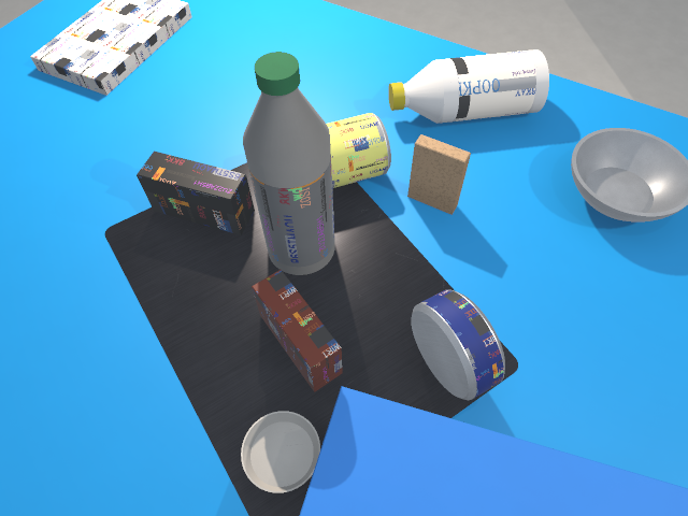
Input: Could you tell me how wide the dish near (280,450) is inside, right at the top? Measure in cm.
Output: 5.9 cm.
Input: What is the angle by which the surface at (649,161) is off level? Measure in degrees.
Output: 54 degrees.
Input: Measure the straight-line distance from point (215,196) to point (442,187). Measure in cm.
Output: 22.1 cm.
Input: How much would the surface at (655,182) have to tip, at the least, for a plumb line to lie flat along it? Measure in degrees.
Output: 43 degrees.
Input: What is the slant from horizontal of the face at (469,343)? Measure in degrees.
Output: 22 degrees.
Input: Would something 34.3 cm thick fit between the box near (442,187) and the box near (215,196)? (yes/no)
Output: No.
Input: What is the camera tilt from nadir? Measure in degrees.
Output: 33 degrees.
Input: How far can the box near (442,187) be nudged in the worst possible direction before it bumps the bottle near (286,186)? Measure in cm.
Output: 9.4 cm.
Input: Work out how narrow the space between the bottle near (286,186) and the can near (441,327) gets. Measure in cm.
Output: 10.6 cm.
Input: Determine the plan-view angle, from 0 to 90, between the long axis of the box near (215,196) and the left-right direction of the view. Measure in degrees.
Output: 19 degrees.
